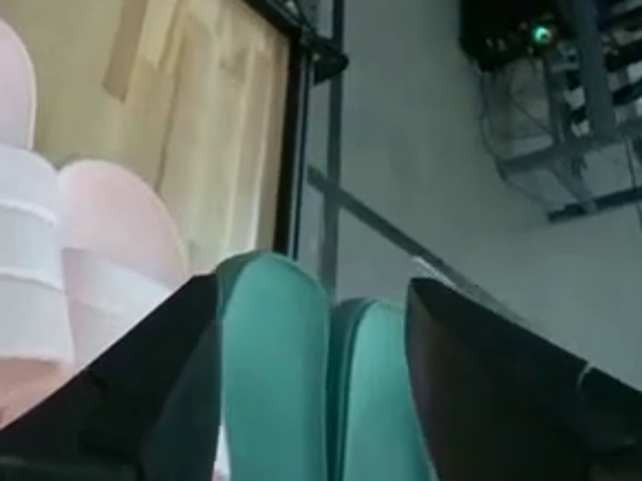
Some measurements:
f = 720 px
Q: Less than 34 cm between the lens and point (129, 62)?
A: Nope.
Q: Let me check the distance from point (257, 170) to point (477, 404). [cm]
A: 59.6
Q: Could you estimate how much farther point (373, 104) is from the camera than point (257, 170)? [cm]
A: 204.8
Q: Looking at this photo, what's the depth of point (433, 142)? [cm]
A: 302.5
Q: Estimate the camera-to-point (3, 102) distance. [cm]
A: 29.2
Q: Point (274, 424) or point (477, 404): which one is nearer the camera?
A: point (477, 404)
